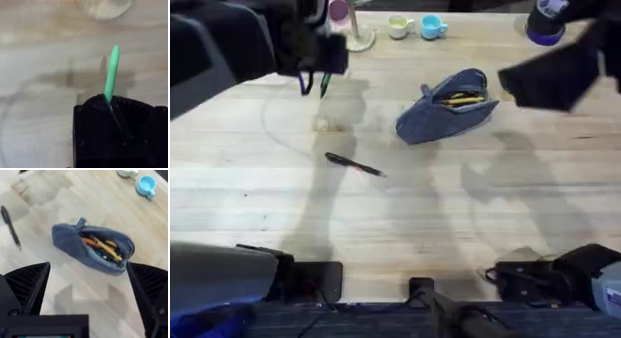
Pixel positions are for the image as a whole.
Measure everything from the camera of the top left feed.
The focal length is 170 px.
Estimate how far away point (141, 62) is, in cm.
30.2
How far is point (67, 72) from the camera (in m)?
0.307
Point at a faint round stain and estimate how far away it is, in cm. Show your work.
Pixel: (106, 7)
Edge pixels: (80, 10), (127, 10)
Size in pixels = 127 - 80 = 47 px
True size ~ 8.2 cm
Depth = focal length * true size / size in pixels = 170 * 8.2 / 47 = 29.7 cm
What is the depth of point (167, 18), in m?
0.303
